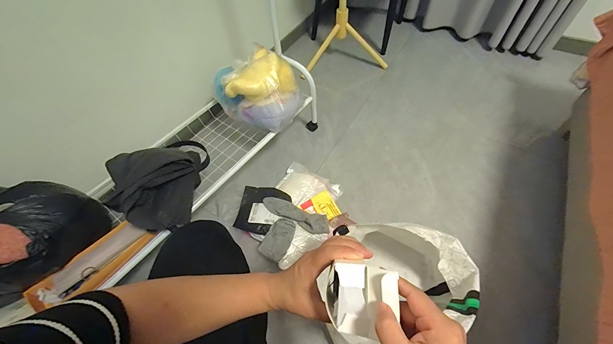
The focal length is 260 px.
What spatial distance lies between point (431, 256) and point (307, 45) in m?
1.307

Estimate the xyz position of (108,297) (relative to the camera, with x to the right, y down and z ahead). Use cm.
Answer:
(-22.8, 14.4, 30.3)

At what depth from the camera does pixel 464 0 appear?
1.360m

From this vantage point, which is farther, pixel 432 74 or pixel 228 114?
pixel 432 74

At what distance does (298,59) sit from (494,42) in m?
1.070

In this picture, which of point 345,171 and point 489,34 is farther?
point 489,34

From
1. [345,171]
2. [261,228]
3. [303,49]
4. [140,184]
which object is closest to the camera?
[140,184]

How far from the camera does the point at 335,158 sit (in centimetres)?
104.0

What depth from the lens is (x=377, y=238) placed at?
2.721ft

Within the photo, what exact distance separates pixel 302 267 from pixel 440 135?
99.2cm

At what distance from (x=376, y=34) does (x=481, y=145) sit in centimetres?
95.0

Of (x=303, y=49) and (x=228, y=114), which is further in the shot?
(x=303, y=49)

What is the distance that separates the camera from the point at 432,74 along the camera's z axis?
139.2 cm

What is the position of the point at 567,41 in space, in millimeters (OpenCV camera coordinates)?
(1249, -625, 1257)

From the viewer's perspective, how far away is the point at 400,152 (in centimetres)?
104.6

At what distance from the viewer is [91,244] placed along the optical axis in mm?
673

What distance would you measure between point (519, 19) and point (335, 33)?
0.911m

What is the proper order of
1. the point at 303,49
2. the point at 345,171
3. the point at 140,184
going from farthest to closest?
the point at 303,49
the point at 345,171
the point at 140,184

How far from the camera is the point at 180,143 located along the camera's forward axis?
89.7cm

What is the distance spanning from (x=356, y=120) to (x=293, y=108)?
1.324 ft

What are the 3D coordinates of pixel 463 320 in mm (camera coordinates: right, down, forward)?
(322, 304, 539)

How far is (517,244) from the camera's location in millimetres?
819

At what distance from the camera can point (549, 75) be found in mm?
1349
